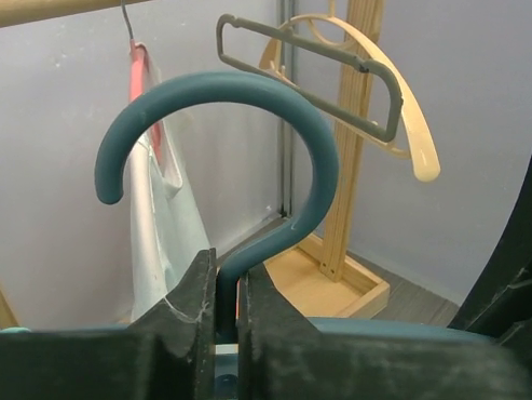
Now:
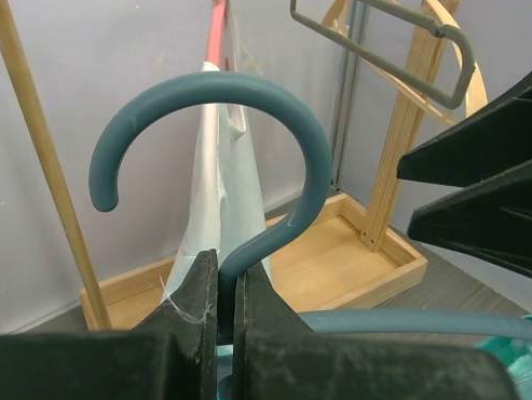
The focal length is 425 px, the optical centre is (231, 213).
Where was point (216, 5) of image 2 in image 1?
[133, 61]
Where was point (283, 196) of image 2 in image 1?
[238, 234]
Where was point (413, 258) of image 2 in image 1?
[375, 284]
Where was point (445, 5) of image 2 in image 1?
[369, 37]
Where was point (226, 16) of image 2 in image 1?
[147, 68]
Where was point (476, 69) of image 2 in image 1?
[405, 100]
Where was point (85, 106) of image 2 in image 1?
[13, 173]
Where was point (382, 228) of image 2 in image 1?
[340, 257]
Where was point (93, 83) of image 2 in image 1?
[18, 149]
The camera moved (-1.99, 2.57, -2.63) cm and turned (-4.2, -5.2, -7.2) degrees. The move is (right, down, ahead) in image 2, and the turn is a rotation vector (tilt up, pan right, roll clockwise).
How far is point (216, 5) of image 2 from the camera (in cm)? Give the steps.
In image 1: (133, 61)
Lens distortion: small
Corrected for the turn = (133, 61) rotated by (4.2, 5.2, 7.2) degrees = (192, 18)
Disparity in x = 192 - 216 = -24 px
Pixels from centre = 192 - 231 = -39 px
Depth = (focal length * move right - pixels from centre * move ahead) / disparity = (425 * (-1.99) - (-39) * (-2.63)) / (-24) = (-845.75 - 102.57) / (-24) = -948.32 / (-24) = 39.5 cm
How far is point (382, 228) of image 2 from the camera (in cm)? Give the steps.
In image 1: (340, 257)
Lens distortion: small
Corrected for the turn = (340, 257) rotated by (4.2, 5.2, 7.2) degrees = (377, 243)
Disparity in y = 243 - 228 = 15 px
Pixels from centre = 243 - 213 = 30 px
Depth = (focal length * move down - pixels from centre * move ahead) / disparity = (425 * 2.57 - 30 * (-2.63)) / 15 = (1092.25 - (-78.9)) / 15 = 1171.15 / 15 = 78.1 cm
